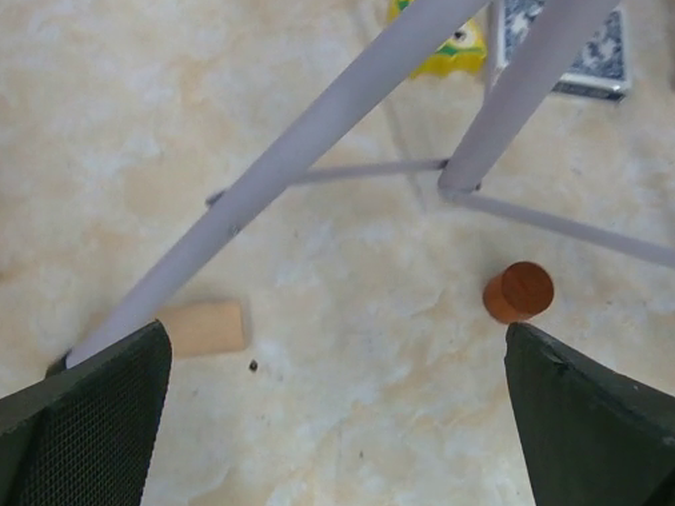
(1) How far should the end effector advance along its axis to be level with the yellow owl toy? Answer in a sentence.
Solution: Along the tool axis, the yellow owl toy sits beyond the tool tip by 0.248 meters.
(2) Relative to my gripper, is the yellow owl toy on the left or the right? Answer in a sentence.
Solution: Aligning the TCP with the yellow owl toy requires a shift to the right.
